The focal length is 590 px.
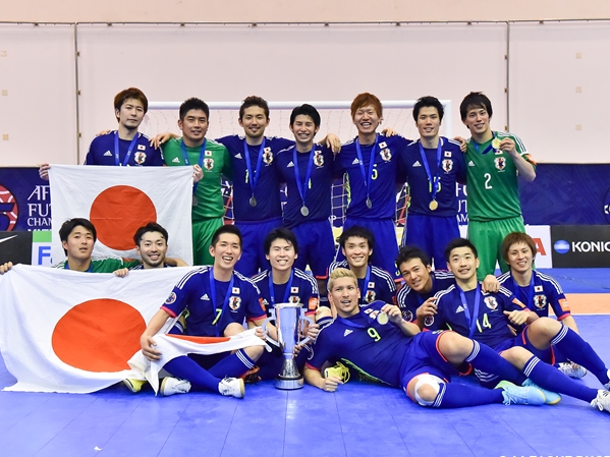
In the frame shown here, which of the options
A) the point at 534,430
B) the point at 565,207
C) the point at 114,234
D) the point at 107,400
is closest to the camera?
the point at 534,430

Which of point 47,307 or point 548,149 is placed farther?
point 548,149

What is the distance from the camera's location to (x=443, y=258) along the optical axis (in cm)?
526

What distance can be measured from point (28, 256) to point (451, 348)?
331 inches

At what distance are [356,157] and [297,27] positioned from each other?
25.9 ft

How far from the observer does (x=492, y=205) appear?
5.30 metres

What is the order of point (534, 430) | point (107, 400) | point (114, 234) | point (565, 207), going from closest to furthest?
1. point (534, 430)
2. point (107, 400)
3. point (114, 234)
4. point (565, 207)

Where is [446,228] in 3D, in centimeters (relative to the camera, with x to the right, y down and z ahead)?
(126, 0, 529)

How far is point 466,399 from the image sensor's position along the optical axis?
375cm

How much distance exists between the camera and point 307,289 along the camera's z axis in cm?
475

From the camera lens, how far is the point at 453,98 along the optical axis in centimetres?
1250

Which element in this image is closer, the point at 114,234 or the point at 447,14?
the point at 114,234

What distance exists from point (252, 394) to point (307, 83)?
9423 mm

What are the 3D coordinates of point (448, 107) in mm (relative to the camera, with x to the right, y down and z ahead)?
(2249, -1898, 9293)

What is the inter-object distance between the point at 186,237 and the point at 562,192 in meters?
8.45

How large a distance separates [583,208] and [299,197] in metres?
7.96

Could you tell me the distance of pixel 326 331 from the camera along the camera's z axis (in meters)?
4.37

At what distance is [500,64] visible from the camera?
1249cm

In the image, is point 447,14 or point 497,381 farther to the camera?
point 447,14

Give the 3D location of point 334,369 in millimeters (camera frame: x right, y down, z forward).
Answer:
(218, 1046, 4390)

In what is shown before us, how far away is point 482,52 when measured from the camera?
1246cm

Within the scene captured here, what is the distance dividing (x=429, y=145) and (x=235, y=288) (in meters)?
2.21

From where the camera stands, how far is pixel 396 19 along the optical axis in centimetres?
1250
